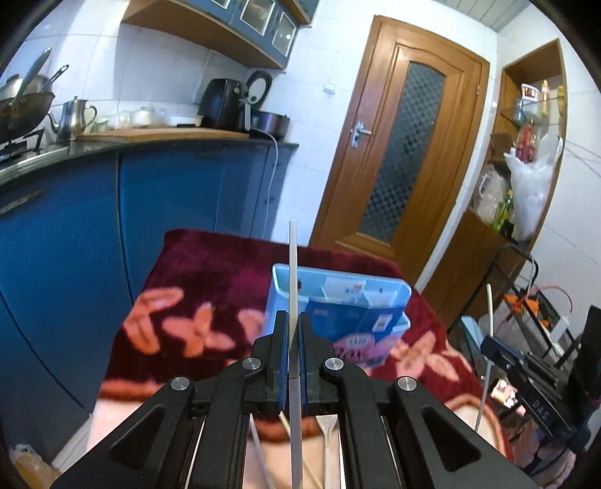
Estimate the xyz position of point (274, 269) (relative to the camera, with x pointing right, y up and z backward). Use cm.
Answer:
(-2.3, -1.3, -25.8)

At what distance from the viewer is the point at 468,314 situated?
65.0cm

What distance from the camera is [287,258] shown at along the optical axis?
50.1 centimetres

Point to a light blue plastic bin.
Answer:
(338,301)

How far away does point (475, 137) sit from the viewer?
1010 mm

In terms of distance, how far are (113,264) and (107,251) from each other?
0.152ft

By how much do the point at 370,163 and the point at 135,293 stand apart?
4.633 ft

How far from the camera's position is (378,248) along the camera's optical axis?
1.548 meters

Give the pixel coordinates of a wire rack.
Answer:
[533,301]

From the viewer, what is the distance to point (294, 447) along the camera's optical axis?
9.6cm

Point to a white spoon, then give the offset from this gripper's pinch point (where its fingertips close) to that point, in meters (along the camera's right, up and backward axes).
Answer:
(329,444), offset (0.037, -0.166, -0.058)

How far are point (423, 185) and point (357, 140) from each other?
51.2cm

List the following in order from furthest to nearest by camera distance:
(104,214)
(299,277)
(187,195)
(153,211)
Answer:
(187,195) > (153,211) > (104,214) > (299,277)

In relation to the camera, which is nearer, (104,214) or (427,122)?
(104,214)

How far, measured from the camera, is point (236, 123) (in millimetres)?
999

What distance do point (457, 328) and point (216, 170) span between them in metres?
0.992

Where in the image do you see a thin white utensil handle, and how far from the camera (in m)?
(293,263), 0.142 m

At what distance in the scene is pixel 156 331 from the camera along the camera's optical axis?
265mm

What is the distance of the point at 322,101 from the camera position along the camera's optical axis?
1261 mm

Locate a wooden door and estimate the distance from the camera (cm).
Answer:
[398, 151], 124.5 cm

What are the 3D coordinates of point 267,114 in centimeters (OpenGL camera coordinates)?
(-16.2, 83.8, -116.8)

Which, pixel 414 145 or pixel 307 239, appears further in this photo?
pixel 307 239
